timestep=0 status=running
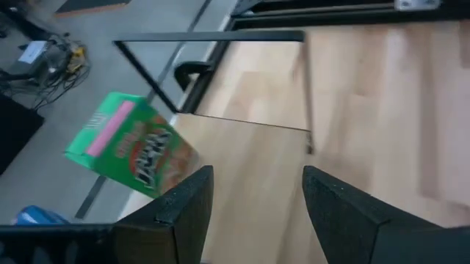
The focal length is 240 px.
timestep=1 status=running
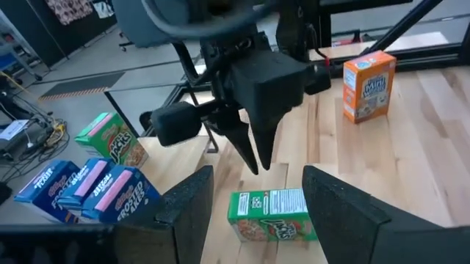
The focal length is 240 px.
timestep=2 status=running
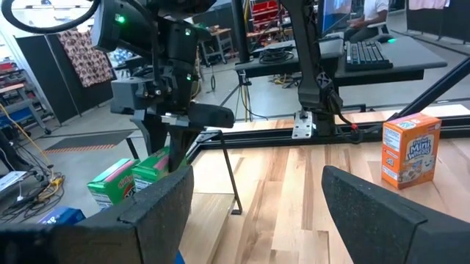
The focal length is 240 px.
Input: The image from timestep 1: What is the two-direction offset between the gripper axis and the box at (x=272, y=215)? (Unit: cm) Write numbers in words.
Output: right three centimetres / down fifteen centimetres
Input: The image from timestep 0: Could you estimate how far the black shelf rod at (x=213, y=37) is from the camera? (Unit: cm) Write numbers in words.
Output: nineteen centimetres
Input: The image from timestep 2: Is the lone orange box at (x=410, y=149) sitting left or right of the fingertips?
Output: right
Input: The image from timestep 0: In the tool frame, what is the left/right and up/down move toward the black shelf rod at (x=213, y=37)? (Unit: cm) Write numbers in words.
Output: left three centimetres / up six centimetres
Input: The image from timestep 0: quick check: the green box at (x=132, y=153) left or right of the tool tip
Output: left
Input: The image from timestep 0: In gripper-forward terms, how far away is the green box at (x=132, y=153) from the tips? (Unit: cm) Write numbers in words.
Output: ten centimetres
